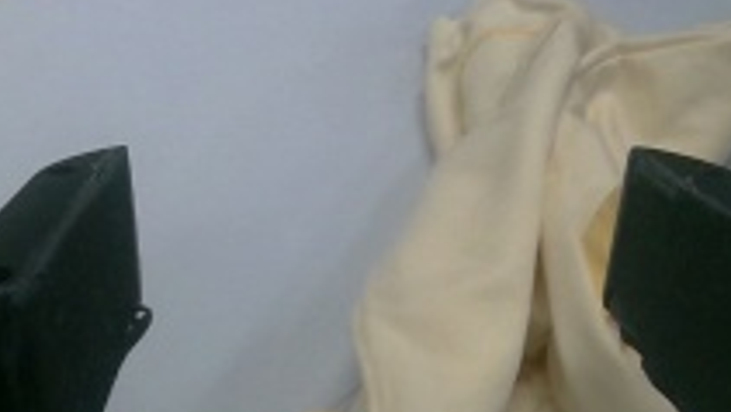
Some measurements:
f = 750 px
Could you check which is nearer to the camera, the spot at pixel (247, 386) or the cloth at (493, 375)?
the cloth at (493, 375)
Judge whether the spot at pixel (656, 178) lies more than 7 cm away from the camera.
yes
